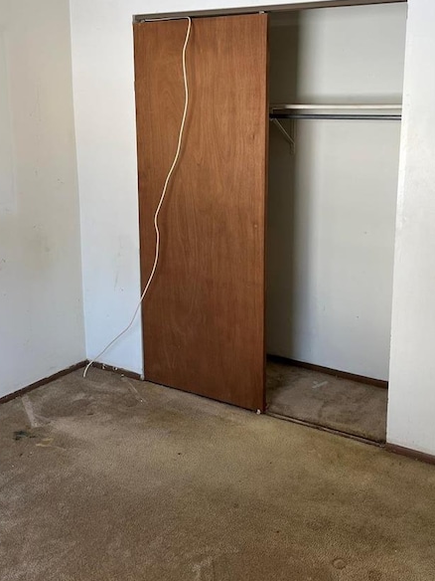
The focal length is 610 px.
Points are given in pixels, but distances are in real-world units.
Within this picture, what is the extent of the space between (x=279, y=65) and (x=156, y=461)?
7.51ft

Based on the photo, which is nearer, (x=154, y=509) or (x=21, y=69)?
(x=154, y=509)

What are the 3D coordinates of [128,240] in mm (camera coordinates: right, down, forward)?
(-517, -295, 3593)

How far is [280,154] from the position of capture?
12.1ft

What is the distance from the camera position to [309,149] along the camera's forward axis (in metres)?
3.56

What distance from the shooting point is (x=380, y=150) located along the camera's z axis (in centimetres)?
334

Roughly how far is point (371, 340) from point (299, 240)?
2.42 ft

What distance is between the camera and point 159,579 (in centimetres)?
224

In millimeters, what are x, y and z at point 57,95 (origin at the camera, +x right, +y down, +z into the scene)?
(-916, -1116, 3466)

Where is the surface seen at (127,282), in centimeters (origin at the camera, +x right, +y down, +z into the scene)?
(-53, -5, 368)

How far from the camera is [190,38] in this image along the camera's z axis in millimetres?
3048

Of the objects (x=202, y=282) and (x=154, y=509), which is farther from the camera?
(x=202, y=282)

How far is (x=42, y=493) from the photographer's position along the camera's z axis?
8.92ft

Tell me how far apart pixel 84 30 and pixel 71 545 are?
2.63 metres

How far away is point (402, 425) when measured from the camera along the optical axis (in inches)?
114

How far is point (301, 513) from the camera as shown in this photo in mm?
2550

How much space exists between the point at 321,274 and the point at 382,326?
1.56 ft

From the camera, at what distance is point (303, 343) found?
3917 mm

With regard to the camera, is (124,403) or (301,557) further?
(124,403)

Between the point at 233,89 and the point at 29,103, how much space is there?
1156 millimetres

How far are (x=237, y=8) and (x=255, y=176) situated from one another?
81 cm
